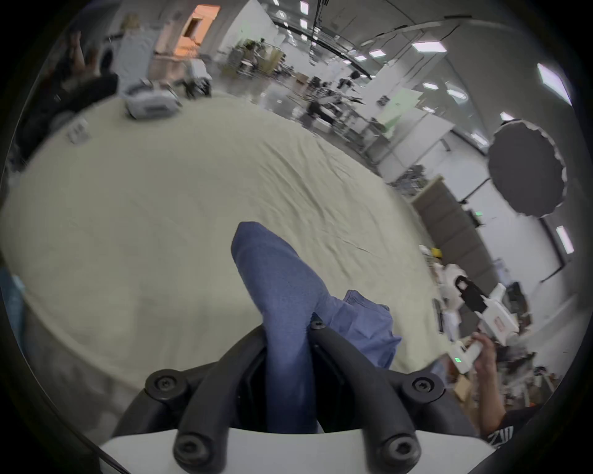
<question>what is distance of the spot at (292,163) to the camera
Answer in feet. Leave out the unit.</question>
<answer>1.9</answer>
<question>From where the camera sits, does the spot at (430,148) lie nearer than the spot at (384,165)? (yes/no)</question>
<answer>Yes.</answer>
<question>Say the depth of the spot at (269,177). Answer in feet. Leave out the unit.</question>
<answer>1.5</answer>
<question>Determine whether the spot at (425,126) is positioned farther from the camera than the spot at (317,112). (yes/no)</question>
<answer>No.</answer>
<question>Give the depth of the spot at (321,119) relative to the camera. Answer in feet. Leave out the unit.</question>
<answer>9.9</answer>
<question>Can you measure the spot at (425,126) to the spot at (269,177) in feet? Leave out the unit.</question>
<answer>11.6</answer>
